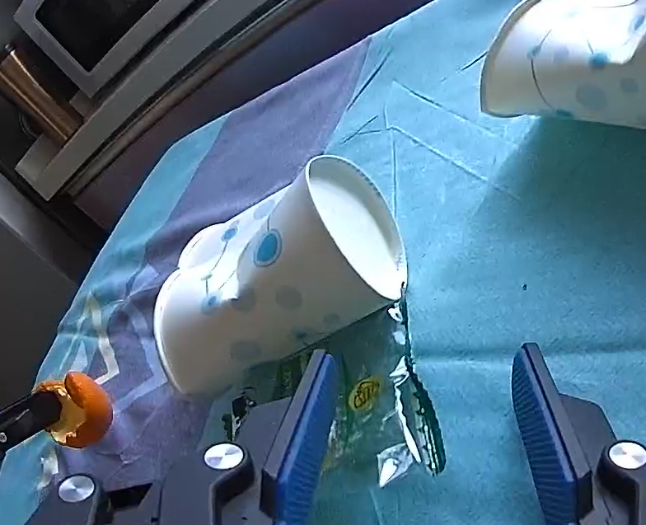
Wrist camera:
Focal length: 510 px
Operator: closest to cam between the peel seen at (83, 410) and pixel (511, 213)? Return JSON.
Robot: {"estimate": "pixel (511, 213)"}
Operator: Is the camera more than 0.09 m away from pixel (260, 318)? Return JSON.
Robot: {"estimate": true}
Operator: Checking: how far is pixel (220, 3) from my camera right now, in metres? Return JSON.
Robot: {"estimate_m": 0.540}
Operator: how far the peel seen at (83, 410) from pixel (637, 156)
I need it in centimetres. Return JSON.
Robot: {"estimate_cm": 25.5}
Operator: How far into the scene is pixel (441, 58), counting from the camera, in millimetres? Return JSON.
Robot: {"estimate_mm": 259}
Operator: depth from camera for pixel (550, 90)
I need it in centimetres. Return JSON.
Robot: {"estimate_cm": 14.1}
